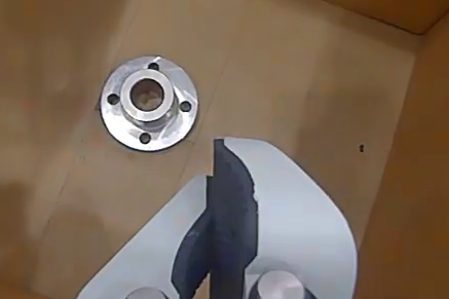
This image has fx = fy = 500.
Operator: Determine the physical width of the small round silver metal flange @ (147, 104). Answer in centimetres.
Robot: ~5.6 cm
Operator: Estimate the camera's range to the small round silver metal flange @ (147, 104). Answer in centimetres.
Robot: ~29.0 cm
